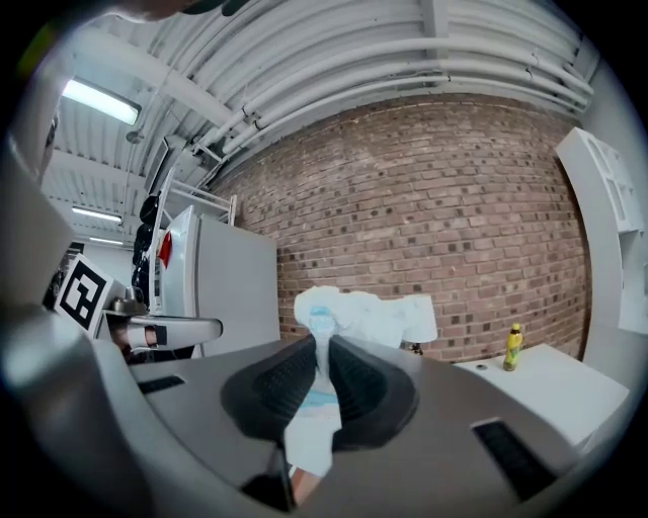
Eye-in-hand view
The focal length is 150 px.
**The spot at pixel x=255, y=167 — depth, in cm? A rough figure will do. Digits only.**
126

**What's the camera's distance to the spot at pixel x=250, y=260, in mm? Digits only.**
742

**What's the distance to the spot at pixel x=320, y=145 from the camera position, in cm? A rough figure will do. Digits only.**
100

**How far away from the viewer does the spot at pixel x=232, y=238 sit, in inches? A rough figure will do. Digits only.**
25

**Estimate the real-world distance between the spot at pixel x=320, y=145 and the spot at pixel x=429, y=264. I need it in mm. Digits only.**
1111

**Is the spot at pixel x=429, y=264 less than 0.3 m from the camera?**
Nope.

